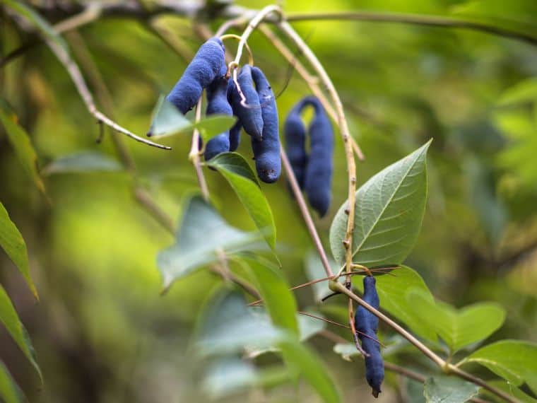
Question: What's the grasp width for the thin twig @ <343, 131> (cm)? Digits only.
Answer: 0.5

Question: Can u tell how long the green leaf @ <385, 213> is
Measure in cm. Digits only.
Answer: 9.7

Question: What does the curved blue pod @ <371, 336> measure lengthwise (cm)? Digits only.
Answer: 7.3

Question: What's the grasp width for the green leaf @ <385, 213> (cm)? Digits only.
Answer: 4.7

